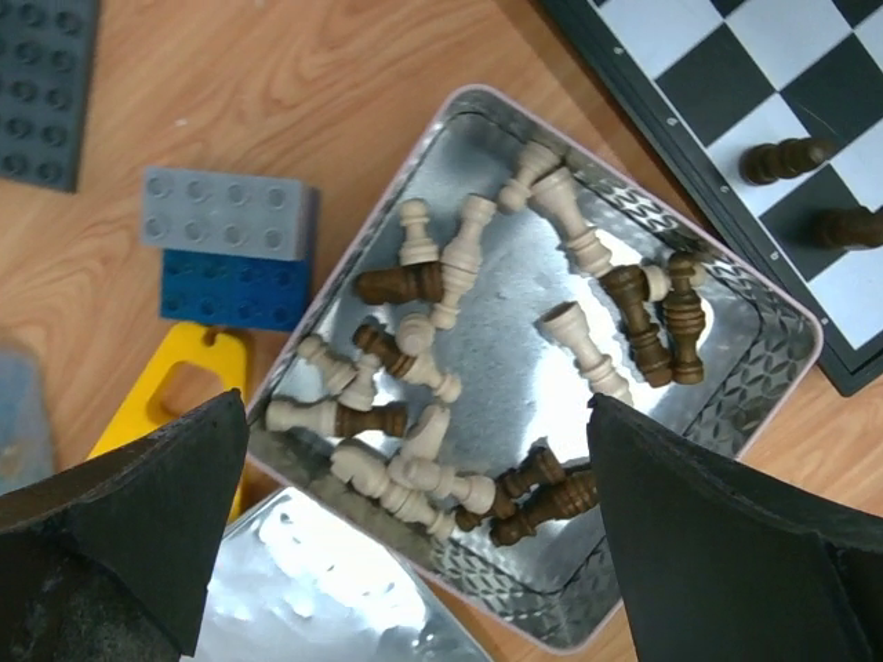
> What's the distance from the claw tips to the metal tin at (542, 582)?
18.3 cm
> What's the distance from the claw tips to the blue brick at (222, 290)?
14.3 cm
